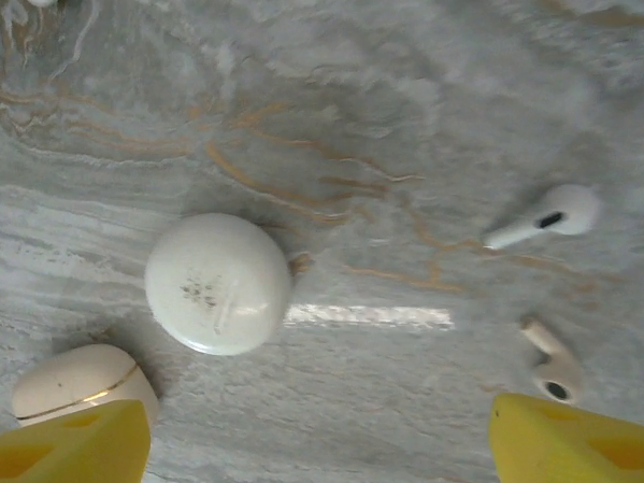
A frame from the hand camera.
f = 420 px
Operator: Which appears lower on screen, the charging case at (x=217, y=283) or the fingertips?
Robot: the fingertips
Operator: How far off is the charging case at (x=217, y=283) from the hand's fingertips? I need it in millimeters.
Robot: 57 millimeters
